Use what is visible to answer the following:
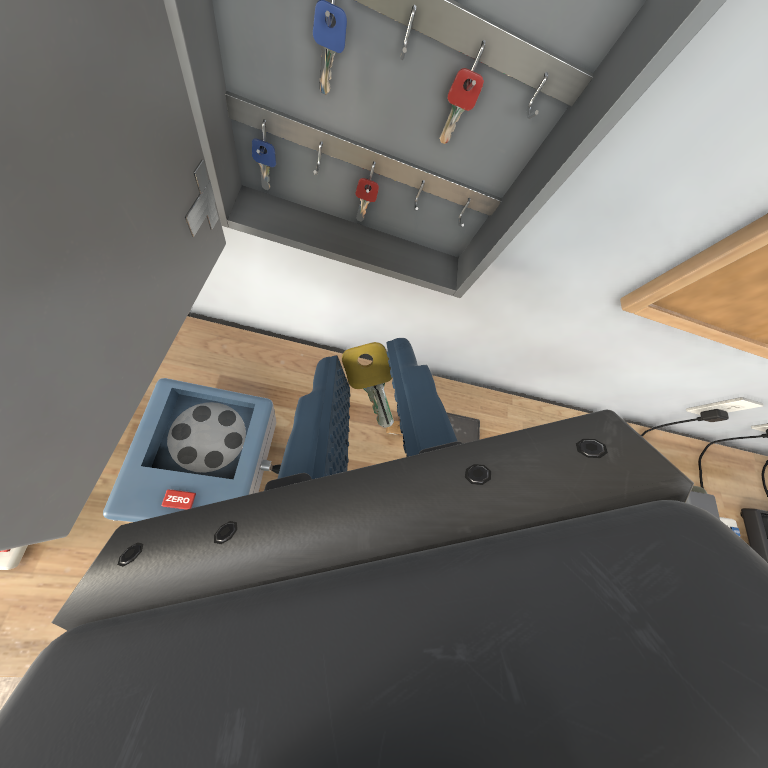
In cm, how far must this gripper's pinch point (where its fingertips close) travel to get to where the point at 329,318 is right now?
51.3

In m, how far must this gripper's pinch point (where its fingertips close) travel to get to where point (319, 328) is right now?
0.56

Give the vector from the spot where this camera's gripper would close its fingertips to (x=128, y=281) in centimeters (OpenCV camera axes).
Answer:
(-16.5, -6.0, 6.1)

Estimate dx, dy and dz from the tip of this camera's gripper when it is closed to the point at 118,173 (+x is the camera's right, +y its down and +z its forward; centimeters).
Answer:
(-14.2, -11.0, 2.6)

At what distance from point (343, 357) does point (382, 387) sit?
0.083 feet

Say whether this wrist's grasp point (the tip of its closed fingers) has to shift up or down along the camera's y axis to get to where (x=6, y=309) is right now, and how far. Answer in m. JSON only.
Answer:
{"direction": "up", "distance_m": 0.025}

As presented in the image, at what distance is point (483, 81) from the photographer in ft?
0.77

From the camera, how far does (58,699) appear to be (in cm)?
4.5

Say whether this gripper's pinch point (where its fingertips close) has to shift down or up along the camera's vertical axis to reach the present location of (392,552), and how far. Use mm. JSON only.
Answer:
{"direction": "down", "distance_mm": 36}

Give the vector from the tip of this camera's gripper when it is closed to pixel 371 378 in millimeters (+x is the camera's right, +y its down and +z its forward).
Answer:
(2, 6, 2)

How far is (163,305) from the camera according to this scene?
0.862 feet

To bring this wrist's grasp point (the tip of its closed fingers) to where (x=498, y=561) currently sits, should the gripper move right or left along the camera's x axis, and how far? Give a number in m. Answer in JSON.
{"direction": "right", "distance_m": 0.024}

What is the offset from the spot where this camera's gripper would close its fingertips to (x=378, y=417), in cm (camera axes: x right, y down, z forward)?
(0.5, 2.7, 1.6)

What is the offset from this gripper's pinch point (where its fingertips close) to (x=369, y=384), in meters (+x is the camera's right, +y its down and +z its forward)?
(0.001, 0.009, 0.004)

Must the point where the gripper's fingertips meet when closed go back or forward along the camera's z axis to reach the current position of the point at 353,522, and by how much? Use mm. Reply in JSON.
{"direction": "back", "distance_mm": 95}

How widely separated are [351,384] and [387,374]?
18 millimetres

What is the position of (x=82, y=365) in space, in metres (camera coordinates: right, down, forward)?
(-0.188, -0.012, 0.197)

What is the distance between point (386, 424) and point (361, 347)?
0.157 ft

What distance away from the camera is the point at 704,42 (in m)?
0.22

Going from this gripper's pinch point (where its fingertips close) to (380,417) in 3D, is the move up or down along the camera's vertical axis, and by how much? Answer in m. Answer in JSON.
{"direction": "down", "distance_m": 0.027}
